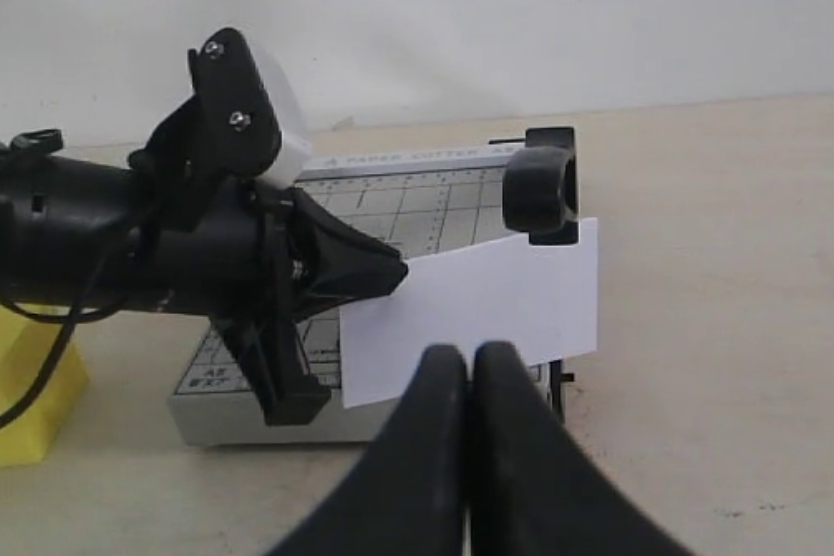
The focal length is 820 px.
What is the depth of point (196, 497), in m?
0.38
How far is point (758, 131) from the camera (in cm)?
62.2
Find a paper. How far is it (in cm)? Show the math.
Position in the image: (521, 292)
Opposite edges: (340, 343), (596, 283)
Size in the image = sqrt((596 - 340)^2 + (343 - 283)^2) = 263 px
Real size ≈ 11.7 cm
Depth = focal length * real size / size in the image = 820 * 11.7 / 263 = 36.5 cm
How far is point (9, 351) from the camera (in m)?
0.39
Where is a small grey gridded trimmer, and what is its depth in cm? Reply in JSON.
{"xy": [426, 201], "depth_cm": 51.4}
